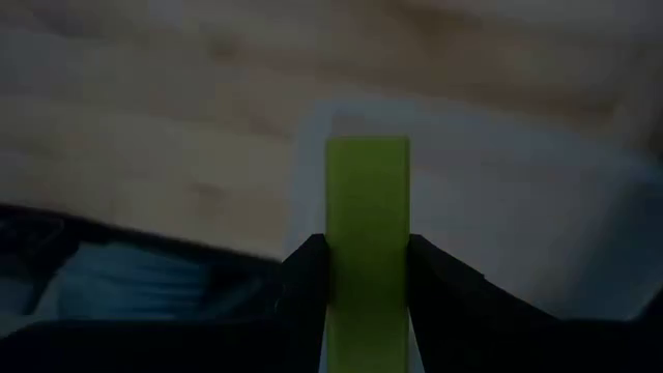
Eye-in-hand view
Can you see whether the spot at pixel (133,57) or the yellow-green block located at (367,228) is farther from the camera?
spot at pixel (133,57)
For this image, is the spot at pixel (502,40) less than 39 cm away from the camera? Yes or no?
Yes
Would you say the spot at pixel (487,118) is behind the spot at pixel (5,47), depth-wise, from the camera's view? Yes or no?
No
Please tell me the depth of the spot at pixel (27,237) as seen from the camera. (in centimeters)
28.0
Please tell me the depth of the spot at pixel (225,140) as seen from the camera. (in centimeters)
23.1
